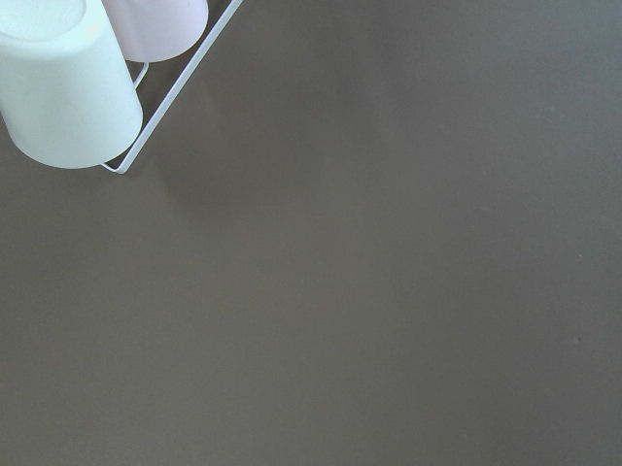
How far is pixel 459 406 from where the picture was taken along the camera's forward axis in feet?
1.216

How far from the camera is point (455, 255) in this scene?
0.371m

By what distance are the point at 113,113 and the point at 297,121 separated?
0.153 metres

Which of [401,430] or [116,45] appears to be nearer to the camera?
[116,45]

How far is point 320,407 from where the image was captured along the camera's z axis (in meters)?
0.365

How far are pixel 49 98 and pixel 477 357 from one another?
0.349 metres

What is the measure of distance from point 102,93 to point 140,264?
158 mm

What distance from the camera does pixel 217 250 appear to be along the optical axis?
0.361m

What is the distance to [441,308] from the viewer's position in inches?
14.59

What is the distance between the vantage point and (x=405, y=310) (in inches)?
14.53

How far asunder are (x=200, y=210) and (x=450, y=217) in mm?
203

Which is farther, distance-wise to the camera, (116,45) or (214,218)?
(214,218)

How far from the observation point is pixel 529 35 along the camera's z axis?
1.230 ft

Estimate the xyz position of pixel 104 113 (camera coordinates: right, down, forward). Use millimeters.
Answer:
(-113, -67, 246)

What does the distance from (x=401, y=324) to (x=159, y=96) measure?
26.8 centimetres

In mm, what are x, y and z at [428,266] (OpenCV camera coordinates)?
(95, 25, 370)

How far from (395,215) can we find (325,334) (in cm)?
11.3

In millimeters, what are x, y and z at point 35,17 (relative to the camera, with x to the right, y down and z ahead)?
(-125, -99, 203)

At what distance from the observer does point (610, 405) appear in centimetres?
37.6

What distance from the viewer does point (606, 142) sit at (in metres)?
0.378
